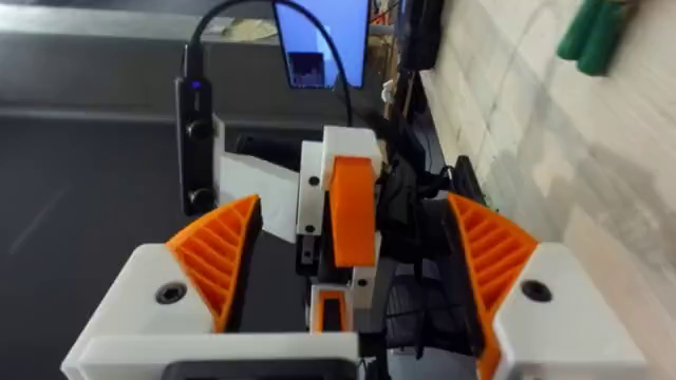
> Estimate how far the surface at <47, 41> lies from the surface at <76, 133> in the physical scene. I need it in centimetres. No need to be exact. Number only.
70
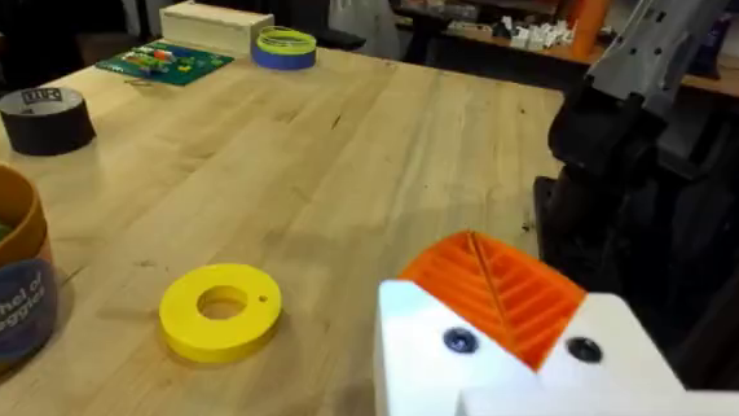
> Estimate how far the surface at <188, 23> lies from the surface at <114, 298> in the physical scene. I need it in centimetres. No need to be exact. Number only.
70
